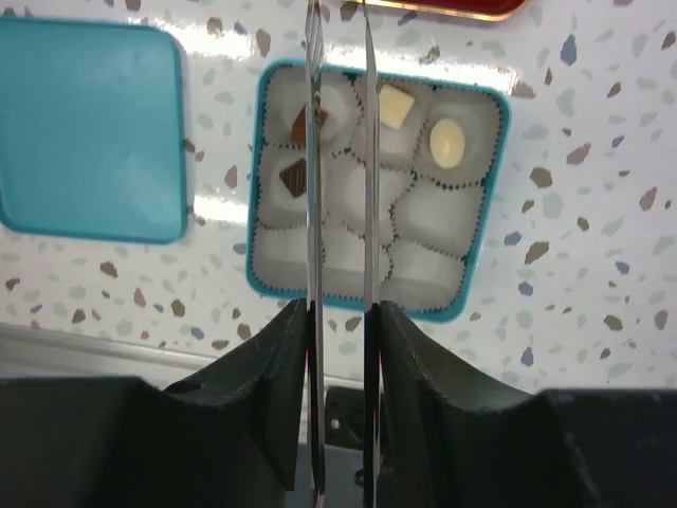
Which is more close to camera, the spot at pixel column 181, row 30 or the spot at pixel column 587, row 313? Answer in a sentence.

Measured from the camera, the closer of the spot at pixel column 181, row 30 and the spot at pixel column 587, row 313 is the spot at pixel column 181, row 30.

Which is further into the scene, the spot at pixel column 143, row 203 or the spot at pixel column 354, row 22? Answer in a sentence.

Of the spot at pixel column 143, row 203 and the spot at pixel column 354, row 22, the more distant from the viewpoint is the spot at pixel column 143, row 203.

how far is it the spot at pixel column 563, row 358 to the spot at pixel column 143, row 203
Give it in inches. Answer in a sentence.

distance from the spot at pixel column 563, row 358 to the spot at pixel column 143, row 203 is roughly 16.9 inches

